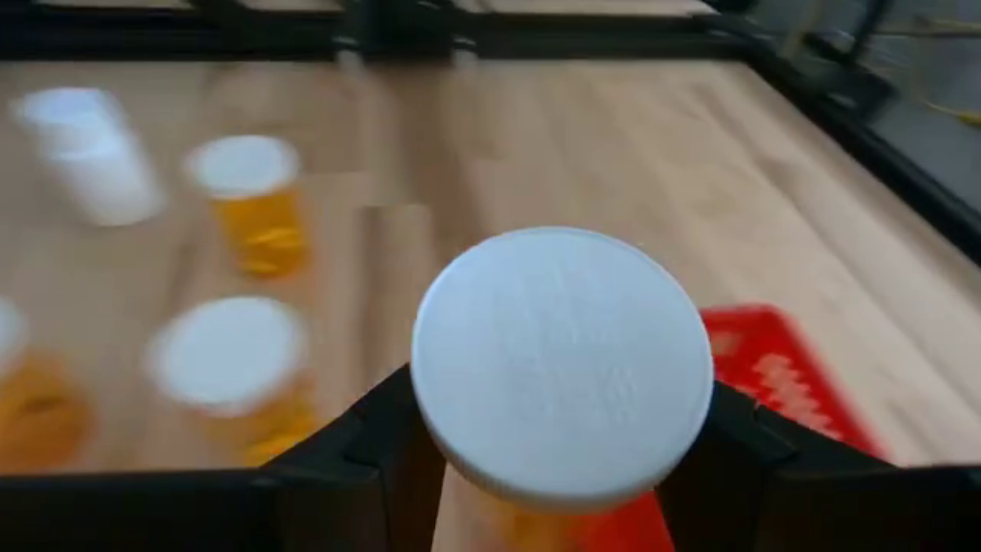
Estimate the width of the white cap near (563, 353): is it below 2 cm?
A: Yes B: No
B
The slotted red basket near (768, 365) is where the white cap near (563, 353) needs to go. Does it have to move closer to the camera or farther from the camera?
A: farther B: closer
A
To reach the slotted red basket near (768, 365), does the white cap near (563, 353) need to go left or right, judging by the image?
A: left B: right
B
